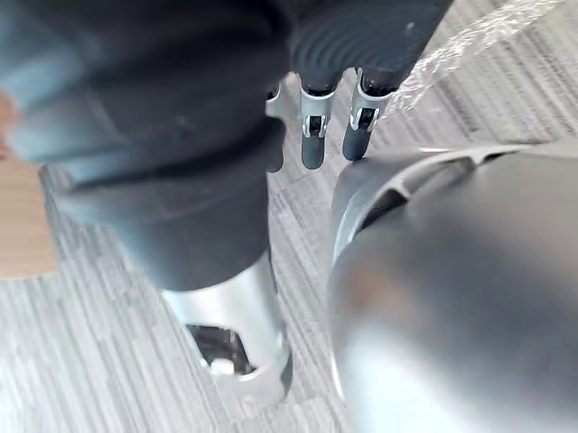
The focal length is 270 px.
Is the spot at pixel 77,150 nearer to the camera than the spot at pixel 517,203, or the other way round? I'd say the spot at pixel 77,150.
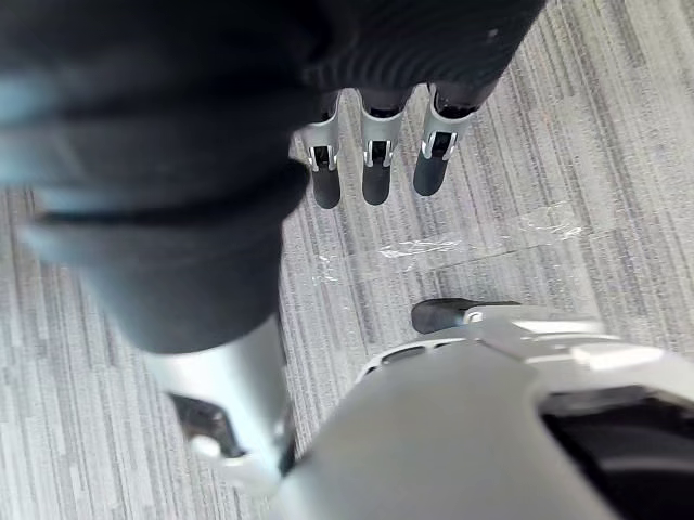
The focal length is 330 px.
Is the spot at pixel 159,414 nearer to the camera than the spot at pixel 354,329, or the other way round? I'd say the spot at pixel 354,329.
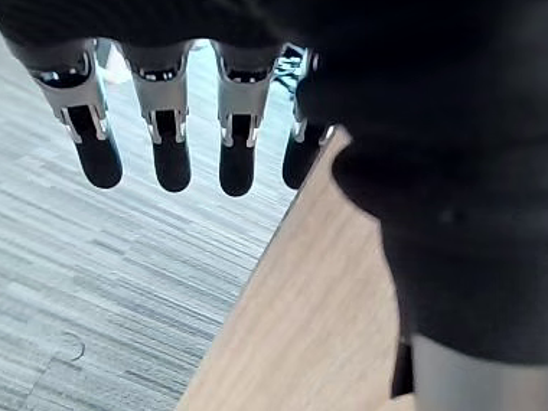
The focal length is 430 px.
Is the spot at pixel 0,264 nearer to the camera than the spot at pixel 515,146, or the other way round? I'd say the spot at pixel 515,146.
